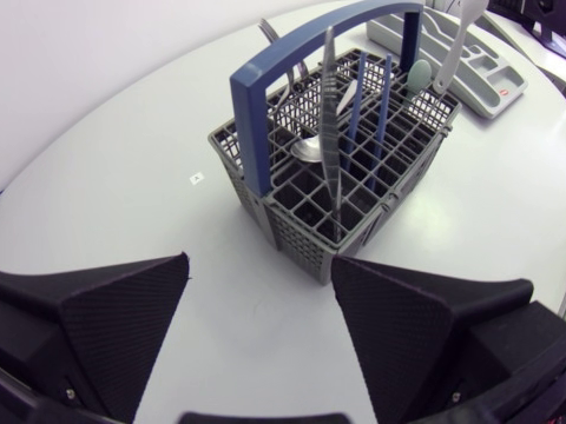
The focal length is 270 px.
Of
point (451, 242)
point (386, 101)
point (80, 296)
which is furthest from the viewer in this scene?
point (451, 242)

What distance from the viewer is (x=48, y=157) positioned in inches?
16.62

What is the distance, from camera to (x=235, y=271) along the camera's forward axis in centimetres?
28.5

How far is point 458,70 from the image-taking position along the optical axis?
0.400 m

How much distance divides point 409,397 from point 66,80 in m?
0.688

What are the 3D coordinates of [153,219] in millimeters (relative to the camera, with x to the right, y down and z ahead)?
(-170, 12, 324)

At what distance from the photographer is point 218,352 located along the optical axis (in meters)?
0.244

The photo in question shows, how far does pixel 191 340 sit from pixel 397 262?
237mm

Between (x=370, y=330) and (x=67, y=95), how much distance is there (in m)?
0.678

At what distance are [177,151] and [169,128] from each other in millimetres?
62

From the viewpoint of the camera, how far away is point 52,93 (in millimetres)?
380

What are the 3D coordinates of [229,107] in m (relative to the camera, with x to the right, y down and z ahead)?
(-0.088, -0.173, 0.413)

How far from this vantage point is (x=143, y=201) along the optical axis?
339 millimetres

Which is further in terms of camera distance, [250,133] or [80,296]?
[250,133]

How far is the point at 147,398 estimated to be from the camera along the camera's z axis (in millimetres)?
216

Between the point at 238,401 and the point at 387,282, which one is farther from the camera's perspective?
the point at 238,401

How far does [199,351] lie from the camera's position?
0.802 feet
